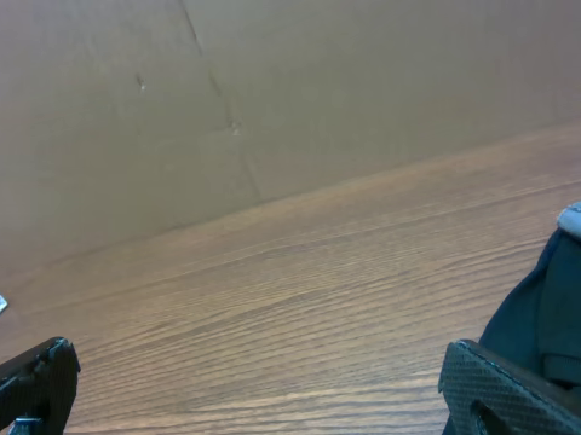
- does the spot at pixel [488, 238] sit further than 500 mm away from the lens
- no
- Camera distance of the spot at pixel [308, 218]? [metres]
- Approximately 0.556 m.
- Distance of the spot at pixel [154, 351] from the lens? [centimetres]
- Maybe 39.9 cm.
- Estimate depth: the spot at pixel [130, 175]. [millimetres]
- Estimated at 621 mm.
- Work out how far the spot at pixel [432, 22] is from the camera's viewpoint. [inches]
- Roughly 20.5 in.
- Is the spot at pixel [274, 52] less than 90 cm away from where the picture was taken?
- yes
